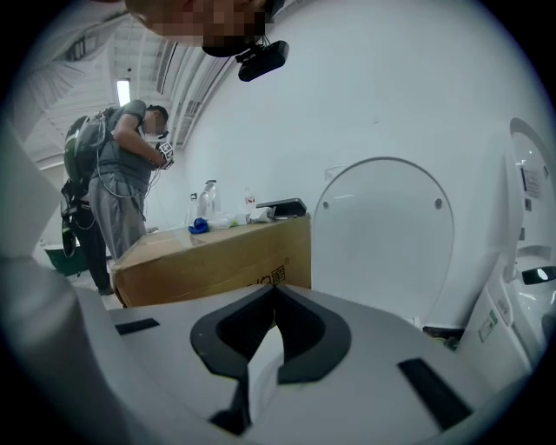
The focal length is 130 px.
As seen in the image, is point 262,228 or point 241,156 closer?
point 262,228

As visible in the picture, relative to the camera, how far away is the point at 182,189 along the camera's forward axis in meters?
2.72

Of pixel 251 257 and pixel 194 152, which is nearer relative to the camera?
pixel 251 257

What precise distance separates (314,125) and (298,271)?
78.7cm

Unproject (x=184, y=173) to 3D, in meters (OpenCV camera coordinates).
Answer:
(-1.977, -1.038, 2.359)

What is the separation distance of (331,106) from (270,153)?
458 mm

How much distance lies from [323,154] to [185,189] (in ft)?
9.50

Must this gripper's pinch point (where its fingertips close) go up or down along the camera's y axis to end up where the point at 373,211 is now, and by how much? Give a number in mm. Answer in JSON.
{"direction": "up", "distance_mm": 79}

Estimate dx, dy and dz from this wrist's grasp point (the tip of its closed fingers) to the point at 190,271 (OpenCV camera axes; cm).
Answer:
(-21.7, 7.5, 18.5)

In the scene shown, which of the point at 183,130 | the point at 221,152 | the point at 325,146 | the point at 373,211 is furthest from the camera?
the point at 183,130

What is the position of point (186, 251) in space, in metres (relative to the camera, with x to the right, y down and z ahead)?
(-0.228, 0.074, 0.286)

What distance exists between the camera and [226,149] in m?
1.14

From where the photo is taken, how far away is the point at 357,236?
0.31m

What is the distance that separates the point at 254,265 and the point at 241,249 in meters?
0.08

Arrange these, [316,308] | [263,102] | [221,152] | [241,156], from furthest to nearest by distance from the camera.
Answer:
[221,152] → [241,156] → [263,102] → [316,308]

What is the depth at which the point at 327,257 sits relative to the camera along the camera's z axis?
37.7 cm

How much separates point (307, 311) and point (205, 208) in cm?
112.0

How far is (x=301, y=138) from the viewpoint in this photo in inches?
25.62

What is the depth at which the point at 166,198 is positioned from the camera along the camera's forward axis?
8.191 feet

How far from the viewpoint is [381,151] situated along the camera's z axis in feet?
1.40

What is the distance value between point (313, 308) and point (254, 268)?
422 millimetres

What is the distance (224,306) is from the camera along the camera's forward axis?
2.81 inches

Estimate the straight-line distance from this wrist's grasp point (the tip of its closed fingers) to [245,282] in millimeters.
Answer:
369

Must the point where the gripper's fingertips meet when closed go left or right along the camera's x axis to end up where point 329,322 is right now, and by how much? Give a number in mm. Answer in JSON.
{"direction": "right", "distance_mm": 35}

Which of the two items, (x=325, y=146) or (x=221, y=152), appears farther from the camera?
(x=221, y=152)

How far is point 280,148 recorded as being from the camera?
0.75m

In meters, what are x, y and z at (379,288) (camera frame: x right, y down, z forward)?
(0.275, 0.181, 0.279)
